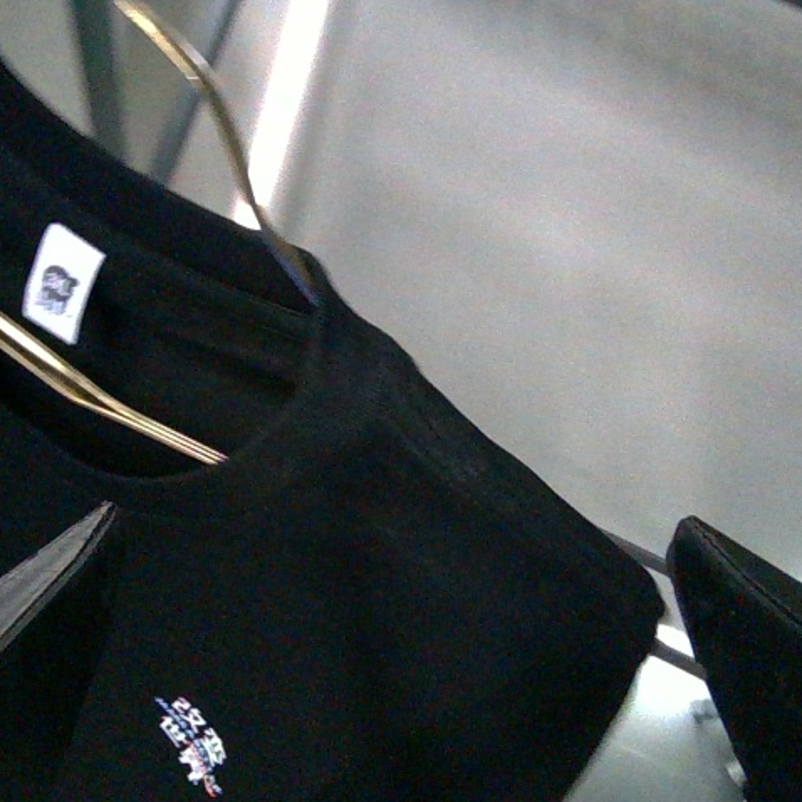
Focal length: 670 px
> What's the camera depth reading for the white label at 64,284? (Unit: centimetres) Tell me briefly.
Approximately 18.4 centimetres.
> Gripper needs to face the white label at 64,284. What's the shift across and up/down? (Unit: centimetres) Tell me briefly.
About 8.4 centimetres left and 0.5 centimetres up.
